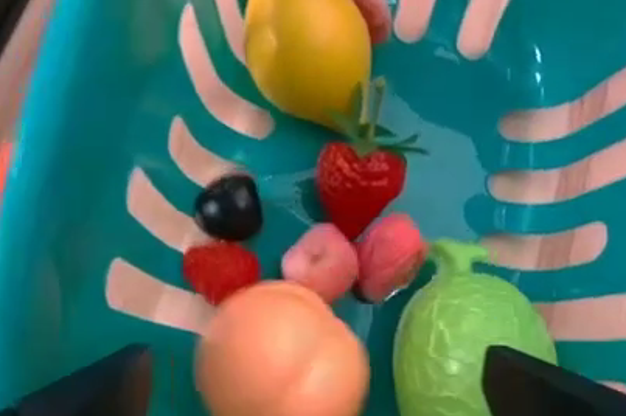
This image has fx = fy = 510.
Is the dark berry's center x pixel coordinate greater than the strawberry at (361,177)'s?
A. no
B. yes
A.
Looking from the camera, should the label 'the bumpy green fruit at (469,359) is on the left of the yellow lemon' be rejected?
A. yes
B. no
A.
To get rid of the bumpy green fruit at (469,359) with a single half-width crop, which side should I cut away, right or left?
A. left
B. right
B.
If the arm is centered on the dark berry and needs to be centered on the strawberry at (361,177), does it move right or left in the camera view?
A. right
B. left
A.
If a horizontal line swept down the image from its top edge, which would it touch first, the bumpy green fruit at (469,359) or the yellow lemon?
A. the yellow lemon
B. the bumpy green fruit
A.
